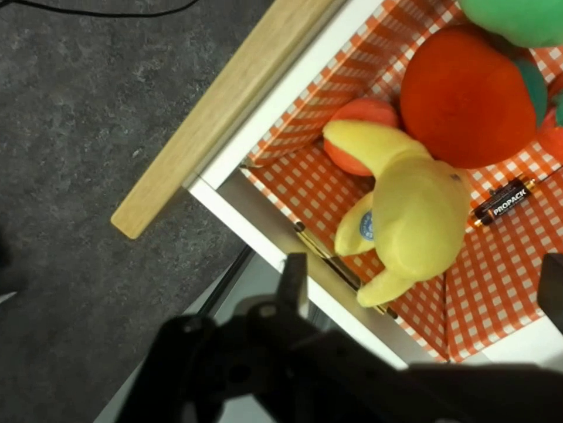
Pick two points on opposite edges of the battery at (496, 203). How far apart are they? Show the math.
True size ≈ 5.0 cm
Edge pixels: (474, 220), (531, 178)
Size in the image = sqrt((531 - 474)^2 + (220 - 178)^2) = 71 px
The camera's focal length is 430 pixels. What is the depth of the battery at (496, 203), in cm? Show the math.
Depth = focal length * true size / size in the image = 430 * 5.0 / 71 = 30.3 cm
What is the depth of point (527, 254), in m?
0.277
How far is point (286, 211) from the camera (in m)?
0.253
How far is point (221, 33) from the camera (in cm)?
102.2
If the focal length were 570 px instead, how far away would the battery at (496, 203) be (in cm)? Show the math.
Depth = focal length * true size / size in the image = 570 * 5.0 / 71 = 40.1 cm
